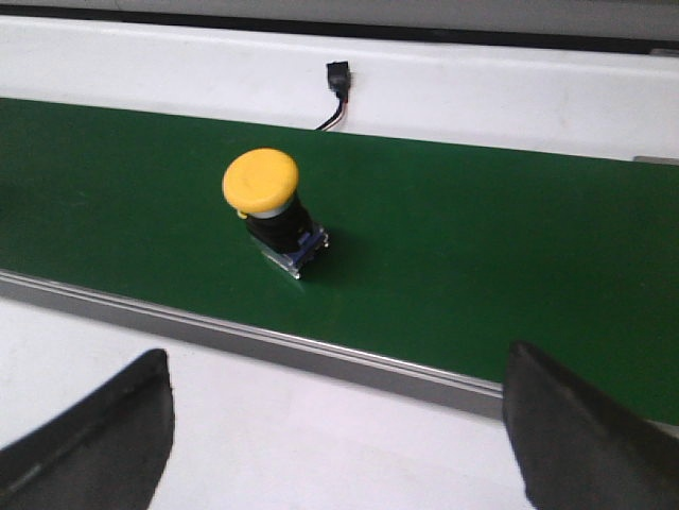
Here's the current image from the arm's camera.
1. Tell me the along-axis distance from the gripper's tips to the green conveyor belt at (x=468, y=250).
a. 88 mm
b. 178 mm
b.
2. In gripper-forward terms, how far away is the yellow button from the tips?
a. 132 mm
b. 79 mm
a.
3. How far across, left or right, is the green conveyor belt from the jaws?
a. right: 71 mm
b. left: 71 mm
a.
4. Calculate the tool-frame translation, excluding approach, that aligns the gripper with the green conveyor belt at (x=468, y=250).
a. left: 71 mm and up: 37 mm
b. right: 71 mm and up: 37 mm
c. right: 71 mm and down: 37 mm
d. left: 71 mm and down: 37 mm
c.
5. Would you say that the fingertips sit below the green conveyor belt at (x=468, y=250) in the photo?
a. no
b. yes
b.
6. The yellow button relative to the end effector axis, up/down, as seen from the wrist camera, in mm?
Up: 14 mm
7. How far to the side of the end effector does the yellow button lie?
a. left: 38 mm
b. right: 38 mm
a.
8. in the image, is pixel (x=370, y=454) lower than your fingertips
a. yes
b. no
a.
